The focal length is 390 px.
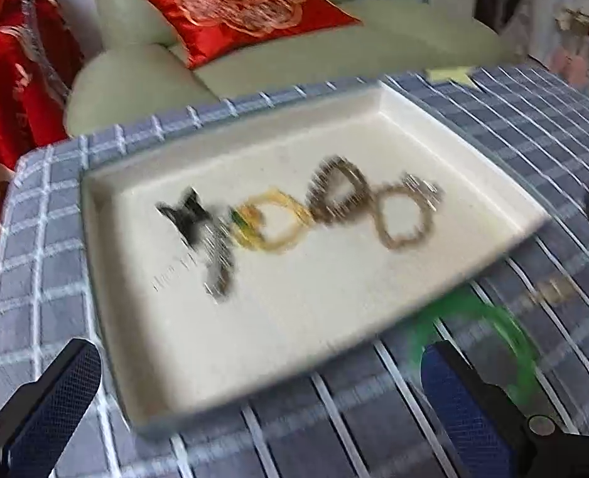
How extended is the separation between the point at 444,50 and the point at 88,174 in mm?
760

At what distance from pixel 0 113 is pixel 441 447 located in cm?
82.7

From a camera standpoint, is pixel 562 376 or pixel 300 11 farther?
pixel 300 11

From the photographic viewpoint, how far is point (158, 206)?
0.857 ft

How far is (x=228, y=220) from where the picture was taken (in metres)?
0.257

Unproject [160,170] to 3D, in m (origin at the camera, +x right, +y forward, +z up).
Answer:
(-0.109, 0.300, 0.056)

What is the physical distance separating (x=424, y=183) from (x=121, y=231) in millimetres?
235

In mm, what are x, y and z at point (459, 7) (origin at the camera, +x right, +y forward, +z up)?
(617, 1128, 823)

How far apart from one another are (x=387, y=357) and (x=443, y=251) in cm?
8.7

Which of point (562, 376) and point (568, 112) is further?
point (568, 112)

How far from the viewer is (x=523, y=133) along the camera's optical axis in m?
0.359

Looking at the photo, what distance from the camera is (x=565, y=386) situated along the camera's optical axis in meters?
0.179

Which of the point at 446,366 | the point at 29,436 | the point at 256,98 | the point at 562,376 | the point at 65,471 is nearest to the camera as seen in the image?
the point at 29,436

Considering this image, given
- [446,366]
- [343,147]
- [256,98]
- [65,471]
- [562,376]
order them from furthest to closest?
[256,98] > [343,147] > [562,376] > [65,471] > [446,366]

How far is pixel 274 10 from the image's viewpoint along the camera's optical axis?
2.504 ft

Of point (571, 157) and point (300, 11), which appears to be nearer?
point (571, 157)

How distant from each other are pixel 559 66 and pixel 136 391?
2.480 m

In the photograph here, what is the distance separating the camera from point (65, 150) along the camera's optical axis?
0.339 m

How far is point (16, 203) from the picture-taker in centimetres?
28.6

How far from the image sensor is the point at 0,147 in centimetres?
59.7

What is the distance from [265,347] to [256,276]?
0.048 metres

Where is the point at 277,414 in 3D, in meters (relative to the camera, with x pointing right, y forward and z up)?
(-0.007, 0.181, -0.089)

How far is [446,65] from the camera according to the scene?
28.13 inches
